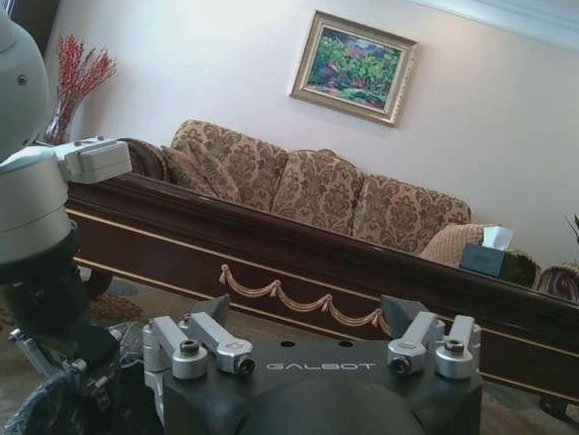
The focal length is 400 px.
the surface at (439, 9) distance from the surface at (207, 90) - 1.83 m
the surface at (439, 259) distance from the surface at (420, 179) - 0.84 m
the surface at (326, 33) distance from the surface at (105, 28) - 1.62 m
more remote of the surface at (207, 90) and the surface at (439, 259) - The surface at (207, 90)
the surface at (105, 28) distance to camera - 2.86 m
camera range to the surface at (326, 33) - 2.90 m
